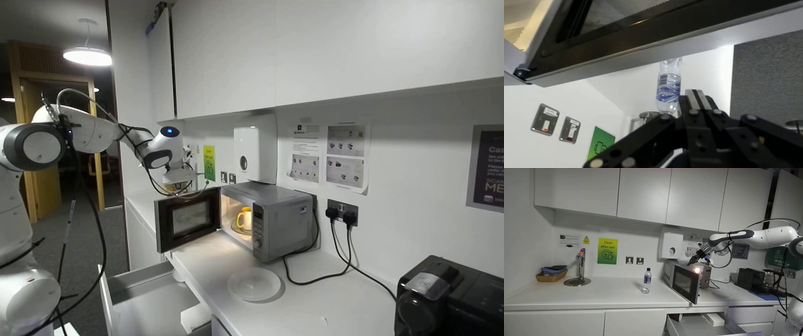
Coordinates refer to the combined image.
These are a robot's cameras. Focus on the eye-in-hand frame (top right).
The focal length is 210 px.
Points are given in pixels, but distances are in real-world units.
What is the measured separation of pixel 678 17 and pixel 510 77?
0.809ft

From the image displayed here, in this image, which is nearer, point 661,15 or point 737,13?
point 737,13

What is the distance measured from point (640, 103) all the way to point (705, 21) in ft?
3.45

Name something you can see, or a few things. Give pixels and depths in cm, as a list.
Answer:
- microwave door (657, 23): 19.2 cm

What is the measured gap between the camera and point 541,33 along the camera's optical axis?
336 mm

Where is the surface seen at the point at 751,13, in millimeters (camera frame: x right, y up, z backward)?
(66, 47, -140)

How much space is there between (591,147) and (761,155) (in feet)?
3.28

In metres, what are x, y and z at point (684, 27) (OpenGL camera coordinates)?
(0.025, 0.045, -0.170)

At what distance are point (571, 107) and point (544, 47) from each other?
60.3 centimetres

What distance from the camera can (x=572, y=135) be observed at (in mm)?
867

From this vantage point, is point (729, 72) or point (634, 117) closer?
point (729, 72)

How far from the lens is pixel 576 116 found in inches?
35.47

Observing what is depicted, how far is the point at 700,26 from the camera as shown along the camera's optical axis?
0.529ft

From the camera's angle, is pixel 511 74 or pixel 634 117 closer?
pixel 511 74

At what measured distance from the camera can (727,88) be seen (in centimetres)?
94.7

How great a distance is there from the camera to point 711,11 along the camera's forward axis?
0.16 metres

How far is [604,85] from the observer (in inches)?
40.69

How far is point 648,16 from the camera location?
0.20m
